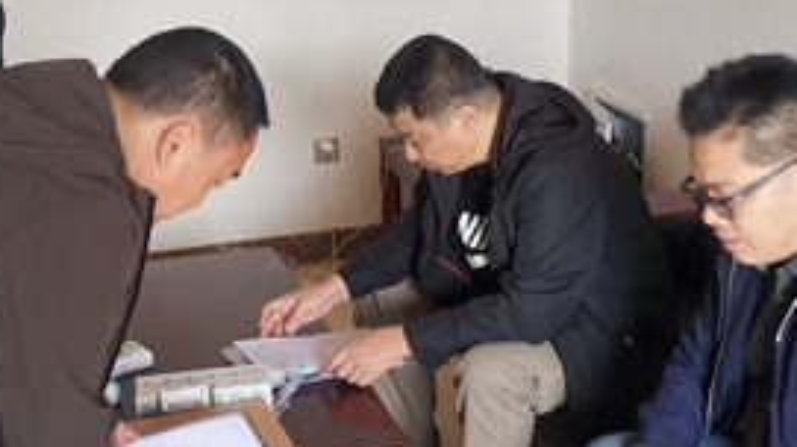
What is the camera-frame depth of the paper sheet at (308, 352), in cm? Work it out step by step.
Opposite edges: (233, 345), (368, 333)
Actual span across the line of sight ≈ 28.2 cm
Span in pixels = sqrt((368 - 233)^2 + (345 - 333)^2) = 136 px
Focal length ≈ 1210 px
Depth = focal length * actual span / span in pixels = 1210 * 28.2 / 136 = 250.9 cm
